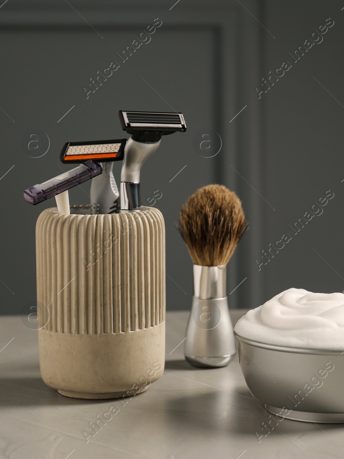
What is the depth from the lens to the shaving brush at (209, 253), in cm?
113.0
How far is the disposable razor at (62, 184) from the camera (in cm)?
106.5
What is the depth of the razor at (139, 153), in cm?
108.6
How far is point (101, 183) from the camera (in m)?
1.081
